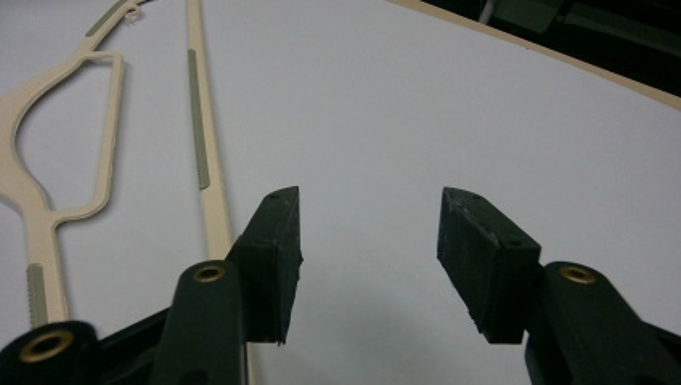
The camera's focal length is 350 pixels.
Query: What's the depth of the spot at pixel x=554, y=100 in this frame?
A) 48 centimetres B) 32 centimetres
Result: B
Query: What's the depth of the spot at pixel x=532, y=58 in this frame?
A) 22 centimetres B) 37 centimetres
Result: B
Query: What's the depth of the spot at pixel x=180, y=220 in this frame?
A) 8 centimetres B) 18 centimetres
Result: B
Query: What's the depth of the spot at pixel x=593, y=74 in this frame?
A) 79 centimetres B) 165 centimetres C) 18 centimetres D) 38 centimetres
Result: D
